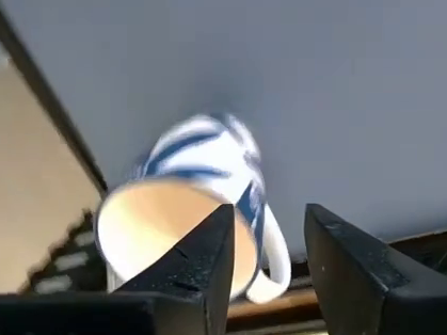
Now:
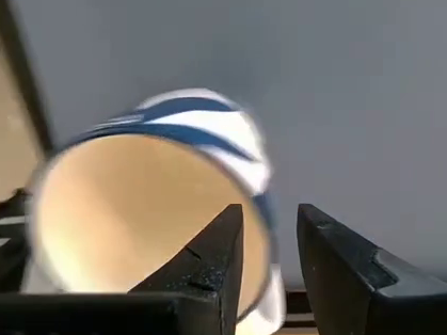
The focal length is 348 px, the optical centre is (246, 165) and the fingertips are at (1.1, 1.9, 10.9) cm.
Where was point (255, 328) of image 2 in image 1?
[264, 290]
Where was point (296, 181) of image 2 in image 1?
[289, 171]
